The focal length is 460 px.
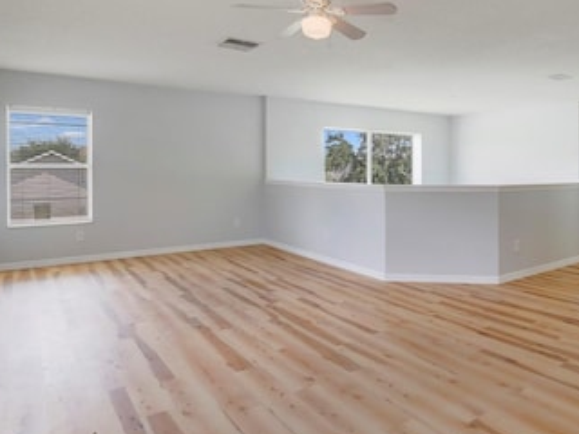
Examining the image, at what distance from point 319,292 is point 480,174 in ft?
18.7

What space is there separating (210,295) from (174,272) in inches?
51.5

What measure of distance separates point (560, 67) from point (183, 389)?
16.5 feet

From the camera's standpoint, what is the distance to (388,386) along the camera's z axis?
2707mm

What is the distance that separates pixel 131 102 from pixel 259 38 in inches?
129

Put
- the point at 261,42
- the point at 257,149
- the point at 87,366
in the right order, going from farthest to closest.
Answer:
the point at 257,149 → the point at 261,42 → the point at 87,366

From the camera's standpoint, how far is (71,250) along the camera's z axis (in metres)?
6.97

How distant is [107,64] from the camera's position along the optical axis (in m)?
5.76

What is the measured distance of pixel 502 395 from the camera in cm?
247

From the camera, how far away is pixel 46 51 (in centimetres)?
530

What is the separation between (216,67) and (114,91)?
196cm

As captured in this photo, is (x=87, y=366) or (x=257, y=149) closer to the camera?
(x=87, y=366)

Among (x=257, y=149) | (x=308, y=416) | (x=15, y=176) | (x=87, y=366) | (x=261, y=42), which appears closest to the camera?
(x=308, y=416)

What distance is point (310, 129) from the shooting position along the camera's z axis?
27.0ft

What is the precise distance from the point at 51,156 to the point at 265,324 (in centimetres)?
439

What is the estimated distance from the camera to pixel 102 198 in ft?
23.1

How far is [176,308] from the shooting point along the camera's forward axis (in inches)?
179

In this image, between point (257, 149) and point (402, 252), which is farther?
point (257, 149)

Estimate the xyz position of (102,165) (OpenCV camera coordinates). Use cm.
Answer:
(-243, -75, 700)

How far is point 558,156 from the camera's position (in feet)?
24.0

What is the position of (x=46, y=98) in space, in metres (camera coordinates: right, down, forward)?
(-2.97, -1.56, 6.61)

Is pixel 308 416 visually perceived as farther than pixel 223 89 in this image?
No

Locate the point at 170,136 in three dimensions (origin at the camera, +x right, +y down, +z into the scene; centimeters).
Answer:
(-165, -123, 733)
